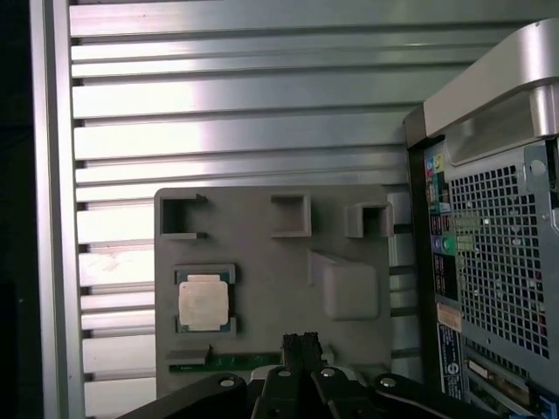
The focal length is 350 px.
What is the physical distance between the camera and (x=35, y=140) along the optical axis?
0.328 meters

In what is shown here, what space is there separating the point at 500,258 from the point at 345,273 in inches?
4.59

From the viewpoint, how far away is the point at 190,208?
322 millimetres

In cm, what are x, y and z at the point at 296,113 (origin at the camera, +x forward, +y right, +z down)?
(33.4, 1.7, -9.8)

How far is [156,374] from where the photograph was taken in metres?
0.314

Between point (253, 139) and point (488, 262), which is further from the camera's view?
point (253, 139)

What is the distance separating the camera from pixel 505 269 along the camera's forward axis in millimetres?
219

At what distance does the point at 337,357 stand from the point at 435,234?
0.144 meters

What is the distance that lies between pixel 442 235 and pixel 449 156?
0.220ft

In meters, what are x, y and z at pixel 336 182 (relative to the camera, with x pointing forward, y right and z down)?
(0.333, 0.056, -0.031)

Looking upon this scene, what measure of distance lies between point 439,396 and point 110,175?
320 millimetres

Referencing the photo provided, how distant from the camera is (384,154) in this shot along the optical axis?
33.6cm

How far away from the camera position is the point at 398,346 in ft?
1.078

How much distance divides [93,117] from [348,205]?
0.844 ft

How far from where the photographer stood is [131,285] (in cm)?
32.3

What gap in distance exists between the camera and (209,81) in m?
0.332

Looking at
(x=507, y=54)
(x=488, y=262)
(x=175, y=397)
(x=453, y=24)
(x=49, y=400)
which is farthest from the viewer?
(x=453, y=24)

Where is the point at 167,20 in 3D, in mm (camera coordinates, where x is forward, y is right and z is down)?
(333, -108, -188)

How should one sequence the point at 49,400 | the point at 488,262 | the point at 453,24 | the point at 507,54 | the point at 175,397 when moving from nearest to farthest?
the point at 175,397, the point at 507,54, the point at 488,262, the point at 49,400, the point at 453,24

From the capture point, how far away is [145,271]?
1.060ft

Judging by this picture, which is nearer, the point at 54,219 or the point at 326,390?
the point at 326,390

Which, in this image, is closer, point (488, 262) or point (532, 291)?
point (532, 291)

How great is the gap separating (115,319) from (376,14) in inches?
15.28
